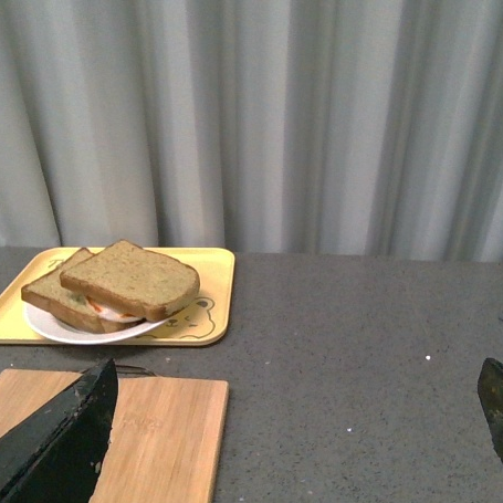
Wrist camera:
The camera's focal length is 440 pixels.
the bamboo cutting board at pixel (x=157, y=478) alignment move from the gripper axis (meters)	0.086 to the left; 0.255 down
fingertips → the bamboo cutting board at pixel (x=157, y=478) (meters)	0.308
